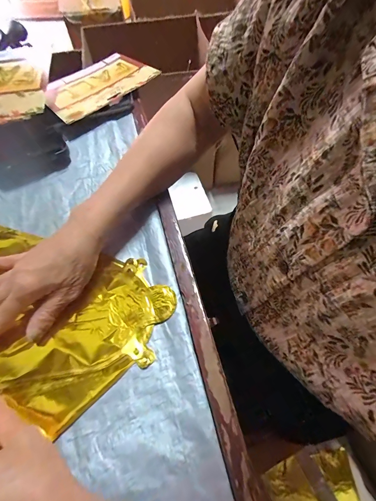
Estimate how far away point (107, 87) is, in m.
0.475
